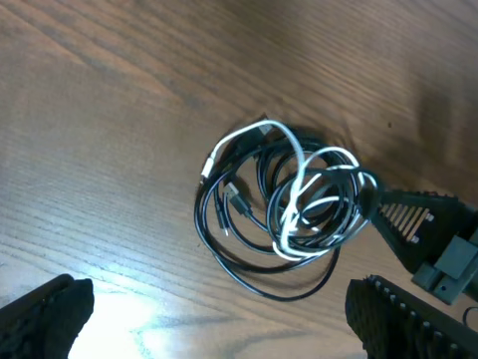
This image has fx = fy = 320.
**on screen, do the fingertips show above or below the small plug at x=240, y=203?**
below

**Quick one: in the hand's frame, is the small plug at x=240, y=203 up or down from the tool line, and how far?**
down by 87 millimetres

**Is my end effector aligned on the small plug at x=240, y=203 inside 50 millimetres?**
nope

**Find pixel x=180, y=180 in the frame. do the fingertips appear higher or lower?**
lower

